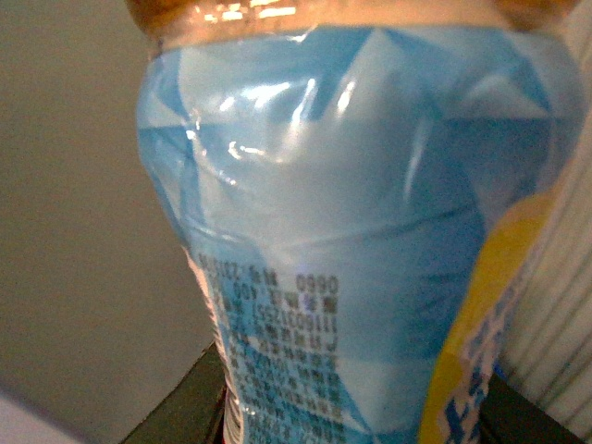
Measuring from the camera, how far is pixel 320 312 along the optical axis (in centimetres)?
7.4

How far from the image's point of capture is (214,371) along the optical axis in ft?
0.24

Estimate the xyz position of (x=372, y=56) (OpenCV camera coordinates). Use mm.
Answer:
(22, -49, 106)

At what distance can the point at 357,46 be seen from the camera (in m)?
0.11

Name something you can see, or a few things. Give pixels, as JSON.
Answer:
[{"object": "drink bottle", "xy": [351, 204]}]

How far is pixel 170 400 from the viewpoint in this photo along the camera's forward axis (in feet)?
0.21

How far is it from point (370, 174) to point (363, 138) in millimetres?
10

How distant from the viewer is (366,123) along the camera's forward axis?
0.316 feet

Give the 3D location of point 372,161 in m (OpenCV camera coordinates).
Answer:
(0.019, -0.017, 0.094)

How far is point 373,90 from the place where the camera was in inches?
3.95

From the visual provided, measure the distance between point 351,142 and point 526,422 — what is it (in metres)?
0.07

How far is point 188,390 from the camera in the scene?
0.221 ft

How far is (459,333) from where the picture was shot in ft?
0.27

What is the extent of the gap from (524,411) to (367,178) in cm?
5.7
